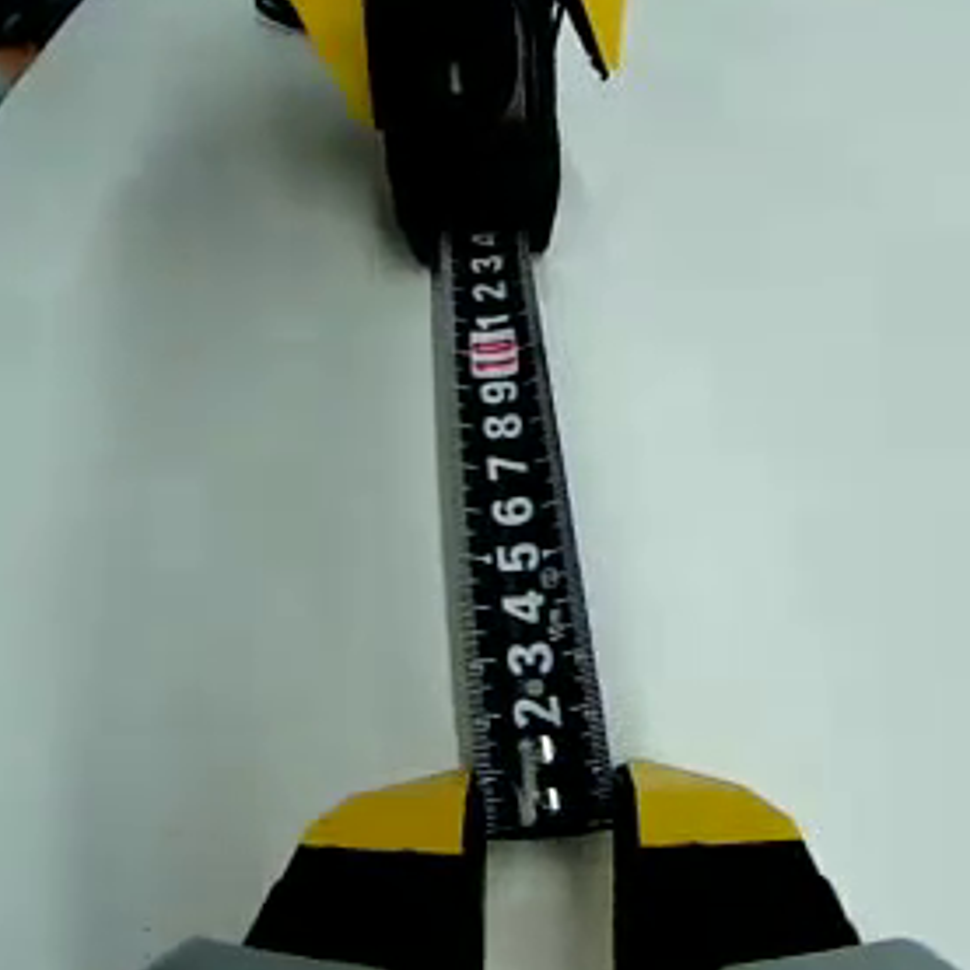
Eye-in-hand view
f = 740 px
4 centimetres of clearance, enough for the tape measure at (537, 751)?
Yes.
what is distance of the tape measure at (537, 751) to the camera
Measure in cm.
11.5 centimetres.
